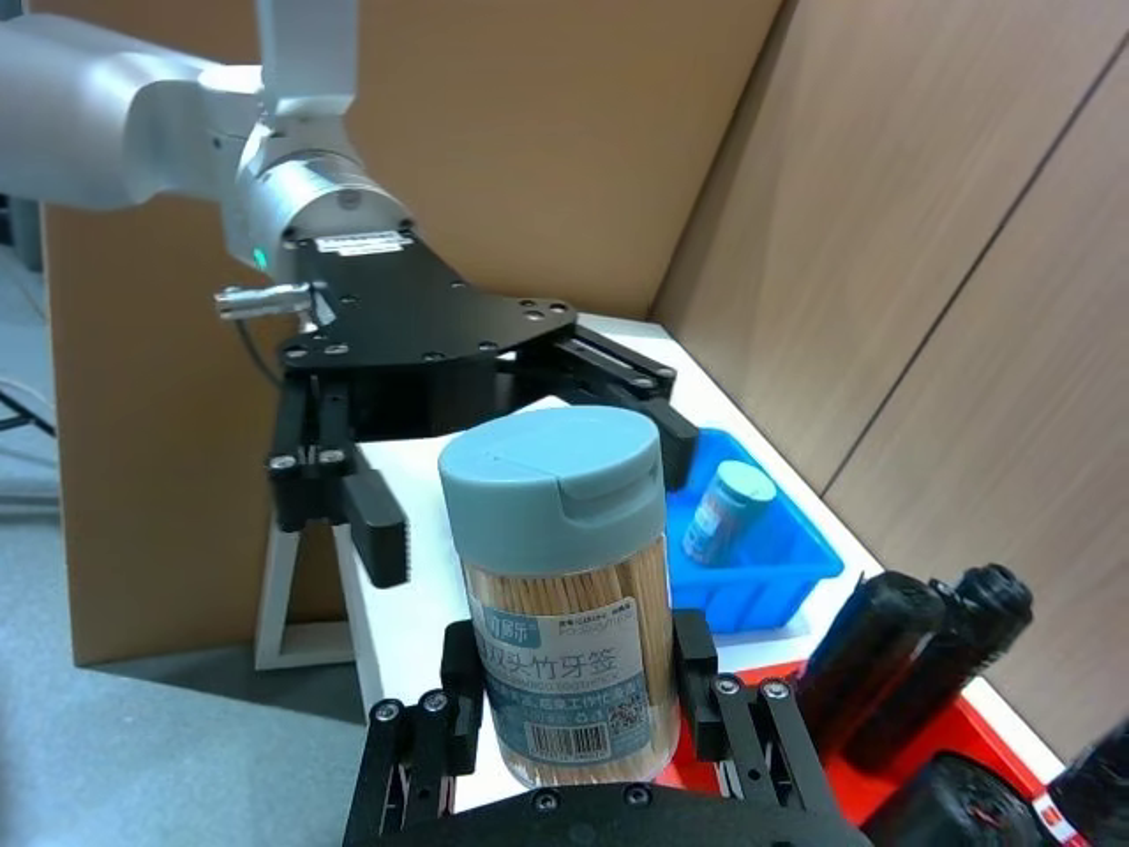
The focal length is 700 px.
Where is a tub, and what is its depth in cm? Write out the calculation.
Position in the image: (556, 602)
Endpoints: (467, 602), (668, 589)
Apparent span = sqrt((668 - 467)**2 + (602 - 589)**2) = 201 px
Real span ~ 4.0 cm
Depth = focal length * real span / apparent span = 700 * 4.0 / 201 = 13.9 cm
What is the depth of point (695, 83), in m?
0.821
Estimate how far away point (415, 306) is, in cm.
20.7
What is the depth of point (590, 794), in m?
0.109
